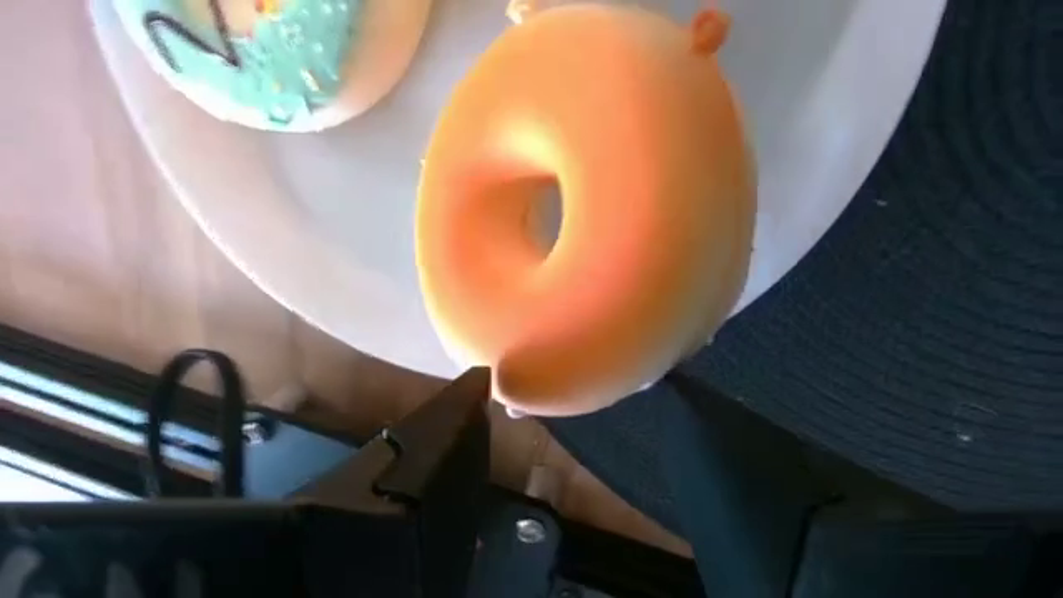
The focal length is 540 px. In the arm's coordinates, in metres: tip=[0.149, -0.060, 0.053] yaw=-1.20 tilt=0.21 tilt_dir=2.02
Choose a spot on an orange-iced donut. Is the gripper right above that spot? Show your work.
Orange-iced donut: pixel (592, 110)
Spot straight below the gripper: (585, 398)
Error right in the image ≈ -0.002 m
Error up in the image ≈ 0.055 m
Image right, in the arm's axes = (cos(yaw), sin(yaw)) = (cos(-1.20), sin(-1.20)) = (0.362, -0.932)
Image up, in the arm's axes = (-sin(yaw), cos(yaw)) = (0.932, 0.362)
Move = error right × image right + error up × image up = -0.002 × (0.362, -0.932) + 0.055 × (0.932, 0.362) = (0.051, 0.022) m
Target = tip + move = (0.149, -0.060) + (0.051, 0.022) = (0.200, -0.038) m
Distance to move = √(0.051² + 0.022²) = 0.056 m
Lined up (within 0.02 m)? 0.056 ≥ 0.02, so no
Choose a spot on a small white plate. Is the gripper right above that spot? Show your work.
Small white plate: pixel (296, 200)
Spot straight below the gripper: (585, 398)
Error right in the image ≈ -0.108 m
Error up in the image ≈ 0.025 m
Image right, in the arm's axes = (cos(yaw), sin(yaw)) = (cos(-1.20), sin(-1.20)) = (0.362, -0.932)
Image up, in the arm's axes = (-sin(yaw), cos(yaw)) = (0.932, 0.362)
Move = error right × image right + error up × image up = -0.108 × (0.362, -0.932) + 0.025 × (0.932, 0.362) = (-0.016, 0.110) m
Target = tip + move = (0.149, -0.060) + (-0.016, 0.110) = (0.133, 0.050) m
Distance to move = √((-0.016)² + 0.110²) = 0.111 m
Lined up (within 0.02 m)? 0.111 ≥ 0.02, so no
